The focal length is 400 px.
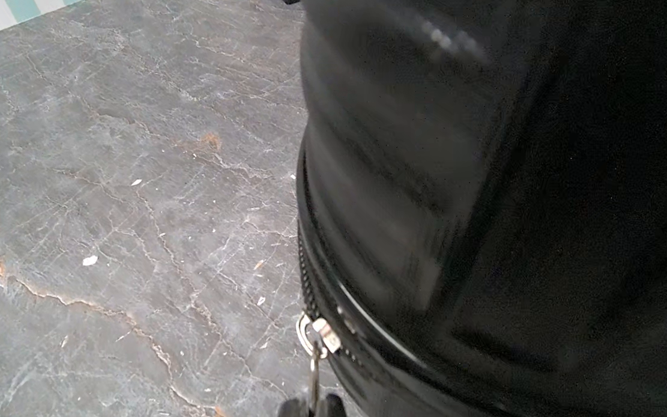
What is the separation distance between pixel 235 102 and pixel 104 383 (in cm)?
21.2

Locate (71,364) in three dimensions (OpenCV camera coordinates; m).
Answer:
(-0.133, 0.073, 0.197)

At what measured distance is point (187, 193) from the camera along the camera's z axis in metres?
0.267

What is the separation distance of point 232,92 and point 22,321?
21.1cm

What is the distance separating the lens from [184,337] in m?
0.206

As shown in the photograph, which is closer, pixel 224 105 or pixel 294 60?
pixel 224 105

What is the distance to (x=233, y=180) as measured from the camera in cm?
27.3

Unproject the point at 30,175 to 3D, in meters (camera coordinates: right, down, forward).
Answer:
(-0.220, -0.023, 0.280)

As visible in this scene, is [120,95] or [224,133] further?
[120,95]

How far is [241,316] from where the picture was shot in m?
0.212

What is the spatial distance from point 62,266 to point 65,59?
0.786ft

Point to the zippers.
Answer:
[306, 265]

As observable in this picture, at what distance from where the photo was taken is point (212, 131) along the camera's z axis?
0.306 m

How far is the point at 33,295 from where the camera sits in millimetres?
221

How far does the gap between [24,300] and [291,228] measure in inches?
6.14

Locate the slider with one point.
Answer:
[320,337]

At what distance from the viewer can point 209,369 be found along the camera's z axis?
0.196 meters

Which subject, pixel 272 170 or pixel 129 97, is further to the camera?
pixel 129 97

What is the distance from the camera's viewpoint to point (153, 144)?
297mm
